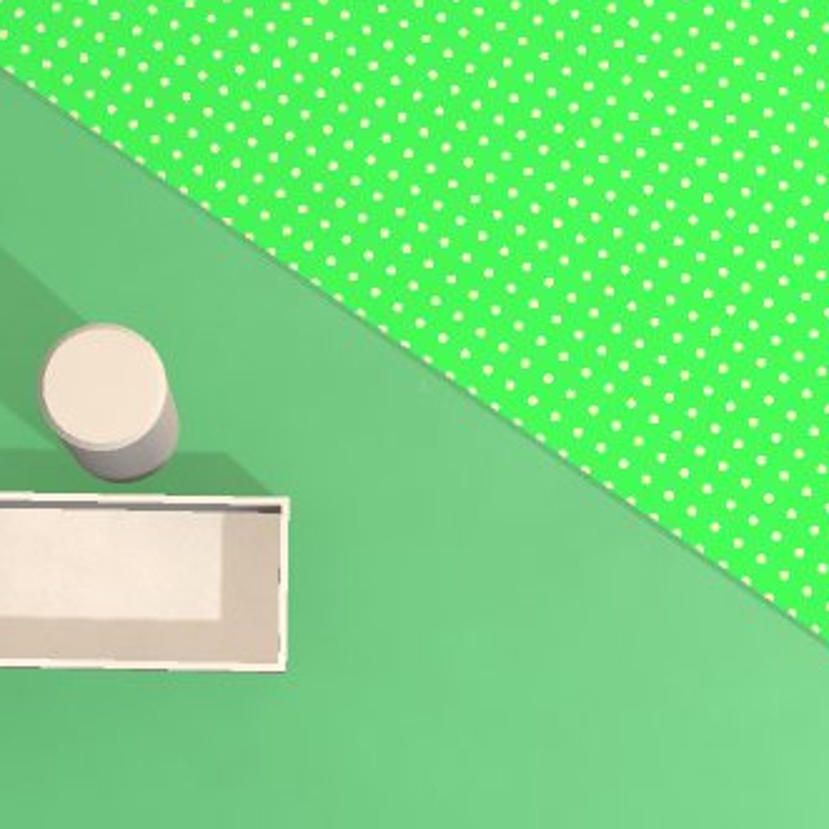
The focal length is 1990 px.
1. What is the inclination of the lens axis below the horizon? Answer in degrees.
80
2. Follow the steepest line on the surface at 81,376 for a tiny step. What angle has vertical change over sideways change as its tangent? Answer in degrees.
0
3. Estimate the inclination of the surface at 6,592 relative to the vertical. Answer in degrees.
90
